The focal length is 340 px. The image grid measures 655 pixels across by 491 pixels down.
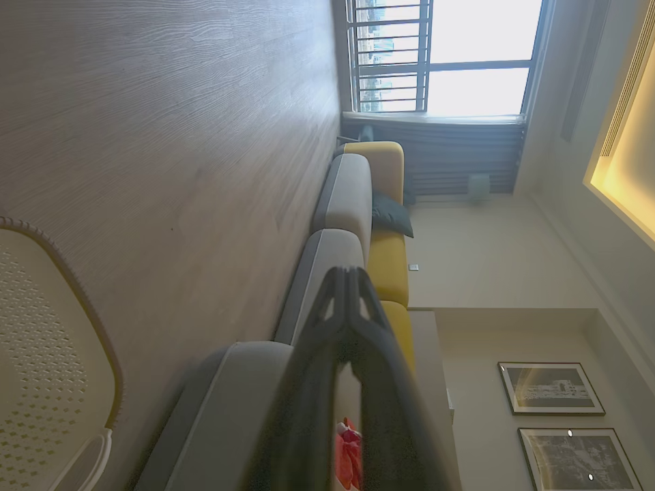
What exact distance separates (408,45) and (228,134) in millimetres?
3202

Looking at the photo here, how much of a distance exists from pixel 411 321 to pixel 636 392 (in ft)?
4.900

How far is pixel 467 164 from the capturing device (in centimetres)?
366.7

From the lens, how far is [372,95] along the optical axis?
3.750 metres

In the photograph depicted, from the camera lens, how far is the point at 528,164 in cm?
350.2

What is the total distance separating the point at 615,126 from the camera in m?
2.588

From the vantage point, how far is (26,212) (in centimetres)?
48.4

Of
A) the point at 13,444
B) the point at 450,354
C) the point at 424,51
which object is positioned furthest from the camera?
the point at 424,51

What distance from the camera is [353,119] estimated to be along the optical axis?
139.59 inches

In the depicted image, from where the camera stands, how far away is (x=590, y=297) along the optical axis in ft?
7.853

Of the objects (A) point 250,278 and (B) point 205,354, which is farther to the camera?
(A) point 250,278

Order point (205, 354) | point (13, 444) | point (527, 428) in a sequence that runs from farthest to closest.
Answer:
1. point (527, 428)
2. point (205, 354)
3. point (13, 444)

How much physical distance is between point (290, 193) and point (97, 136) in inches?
44.87

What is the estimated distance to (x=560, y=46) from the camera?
2.927 m

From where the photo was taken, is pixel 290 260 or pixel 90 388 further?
pixel 290 260

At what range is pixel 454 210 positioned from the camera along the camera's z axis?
140.92 inches

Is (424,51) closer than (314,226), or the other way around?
(314,226)

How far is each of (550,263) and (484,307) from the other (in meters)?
0.871

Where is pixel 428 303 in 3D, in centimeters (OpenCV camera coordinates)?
(77.5, 44.3, 252.3)

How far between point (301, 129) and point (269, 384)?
1567 mm

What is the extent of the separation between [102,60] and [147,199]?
10.46 inches

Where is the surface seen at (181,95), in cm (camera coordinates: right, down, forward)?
(-36.3, -37.4, 84.3)

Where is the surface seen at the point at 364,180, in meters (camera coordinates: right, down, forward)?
(0.282, -0.505, 2.541)
